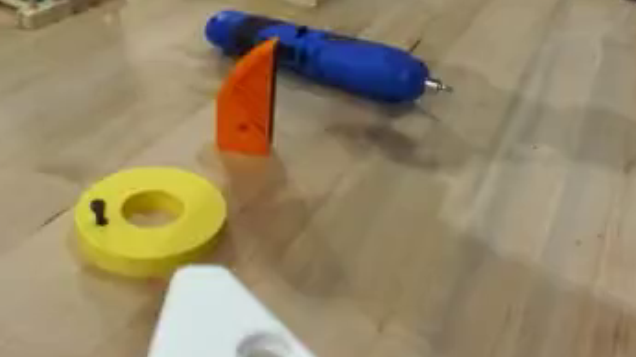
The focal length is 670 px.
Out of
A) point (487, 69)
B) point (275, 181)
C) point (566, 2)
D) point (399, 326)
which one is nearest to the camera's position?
point (399, 326)

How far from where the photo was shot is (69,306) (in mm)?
364

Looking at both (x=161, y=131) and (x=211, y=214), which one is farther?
(x=161, y=131)

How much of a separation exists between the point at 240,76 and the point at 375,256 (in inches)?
6.20

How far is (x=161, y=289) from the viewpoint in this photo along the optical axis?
379 mm

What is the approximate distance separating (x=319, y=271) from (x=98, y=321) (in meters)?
0.126

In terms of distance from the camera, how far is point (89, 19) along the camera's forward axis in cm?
66.5

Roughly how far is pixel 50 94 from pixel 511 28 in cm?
48.6

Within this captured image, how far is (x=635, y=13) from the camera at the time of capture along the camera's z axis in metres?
0.829

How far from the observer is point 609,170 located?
1.727 feet

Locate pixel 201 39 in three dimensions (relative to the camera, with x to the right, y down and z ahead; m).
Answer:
(-0.110, -0.133, 0.651)

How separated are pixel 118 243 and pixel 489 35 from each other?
1.616ft

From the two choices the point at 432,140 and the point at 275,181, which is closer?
the point at 275,181

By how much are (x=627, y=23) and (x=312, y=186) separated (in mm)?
539

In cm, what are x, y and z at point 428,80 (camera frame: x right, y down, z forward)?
(9.7, -8.6, 58.5)

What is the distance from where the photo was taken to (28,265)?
38.6 cm

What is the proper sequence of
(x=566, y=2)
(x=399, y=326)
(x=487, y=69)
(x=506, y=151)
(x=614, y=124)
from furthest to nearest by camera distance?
(x=566, y=2)
(x=487, y=69)
(x=614, y=124)
(x=506, y=151)
(x=399, y=326)

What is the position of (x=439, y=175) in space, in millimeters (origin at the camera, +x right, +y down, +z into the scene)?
(91, -2, 497)

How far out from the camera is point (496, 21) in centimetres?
76.3

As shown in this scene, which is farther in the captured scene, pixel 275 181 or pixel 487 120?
pixel 487 120

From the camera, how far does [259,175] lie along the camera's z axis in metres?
0.477

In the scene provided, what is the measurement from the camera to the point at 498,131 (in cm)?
55.9

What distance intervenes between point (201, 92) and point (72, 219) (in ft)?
0.600
